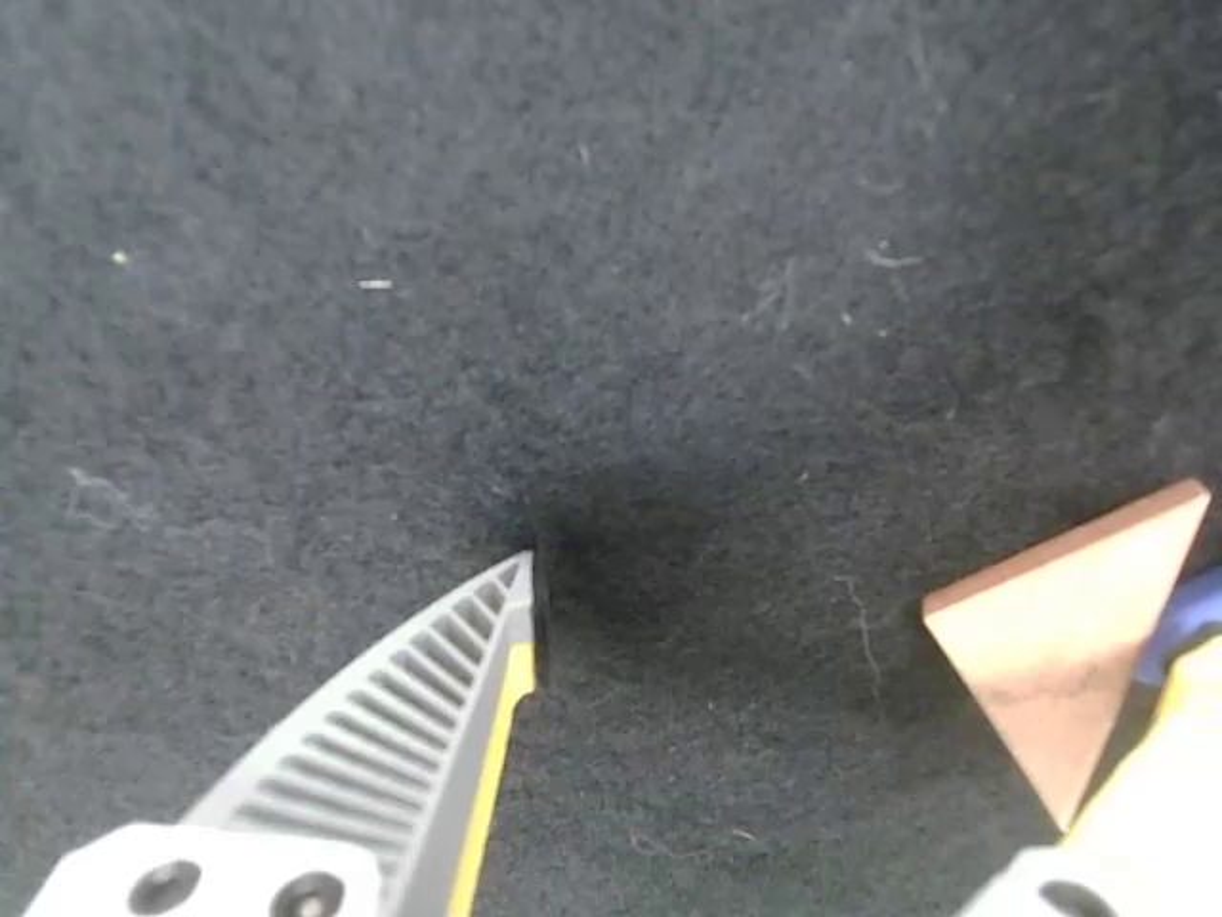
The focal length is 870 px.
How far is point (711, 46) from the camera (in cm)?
8.2
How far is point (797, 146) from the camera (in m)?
0.086
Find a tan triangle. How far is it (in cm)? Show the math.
Location: (1070, 640)
Edges: (956, 580), (1137, 659)
Apparent span = sqrt((1137 - 956)^2 + (659 - 580)^2) = 197 px
Physical span: about 2.7 cm
Depth = focal length * physical span / apparent span = 870 * 2.7 / 197 = 11.9 cm
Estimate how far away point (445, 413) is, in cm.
10.4
